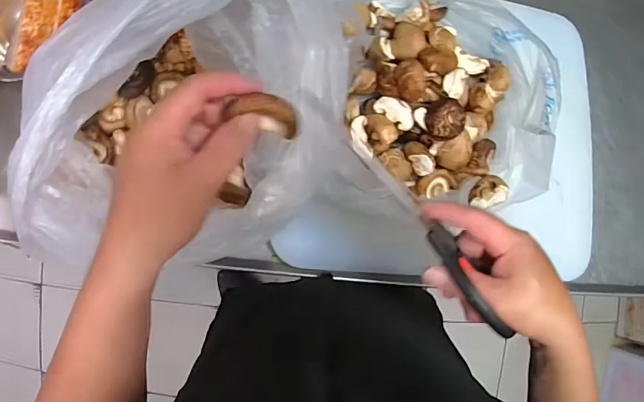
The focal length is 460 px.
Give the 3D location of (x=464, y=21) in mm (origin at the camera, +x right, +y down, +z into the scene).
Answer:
(173, -213, 503)

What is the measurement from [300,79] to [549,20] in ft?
1.244

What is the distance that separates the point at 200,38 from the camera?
0.339m

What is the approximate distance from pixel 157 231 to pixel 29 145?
11.7cm

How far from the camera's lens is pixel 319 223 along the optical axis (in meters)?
0.463

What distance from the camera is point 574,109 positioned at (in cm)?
51.3

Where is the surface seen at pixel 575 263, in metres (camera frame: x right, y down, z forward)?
(0.322, 0.075, 0.516)

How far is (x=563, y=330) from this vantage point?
30.8cm

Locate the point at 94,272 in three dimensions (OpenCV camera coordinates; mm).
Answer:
(-144, 45, 267)

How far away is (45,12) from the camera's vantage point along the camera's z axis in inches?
17.05

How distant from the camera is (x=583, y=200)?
1.685 feet

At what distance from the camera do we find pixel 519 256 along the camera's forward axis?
316mm

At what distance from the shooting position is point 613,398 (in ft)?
4.518

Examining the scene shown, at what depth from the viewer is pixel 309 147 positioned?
0.374 metres
